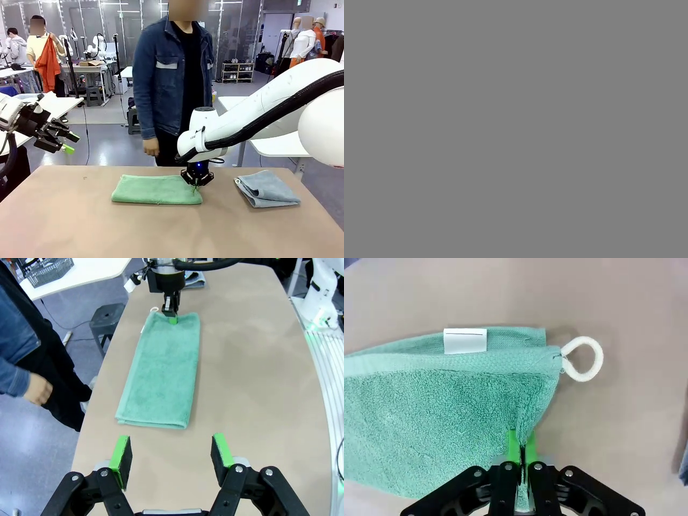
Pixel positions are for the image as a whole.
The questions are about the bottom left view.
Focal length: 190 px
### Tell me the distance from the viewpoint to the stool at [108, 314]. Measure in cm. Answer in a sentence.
Relative to the camera, the stool at [108, 314] sits at a depth of 137.3 cm.

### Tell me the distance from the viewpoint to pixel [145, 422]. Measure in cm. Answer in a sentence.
Relative to the camera, pixel [145, 422] sits at a depth of 42.2 cm.

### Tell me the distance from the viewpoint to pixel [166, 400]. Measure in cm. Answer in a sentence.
Relative to the camera, pixel [166, 400] sits at a depth of 44.2 cm.

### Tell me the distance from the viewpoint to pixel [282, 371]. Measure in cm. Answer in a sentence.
Relative to the camera, pixel [282, 371] sits at a depth of 44.1 cm.

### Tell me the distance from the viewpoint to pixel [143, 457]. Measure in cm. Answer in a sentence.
Relative to the camera, pixel [143, 457] sits at a depth of 38.7 cm.

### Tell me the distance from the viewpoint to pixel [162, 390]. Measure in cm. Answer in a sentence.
Relative to the camera, pixel [162, 390] sits at a depth of 45.6 cm.

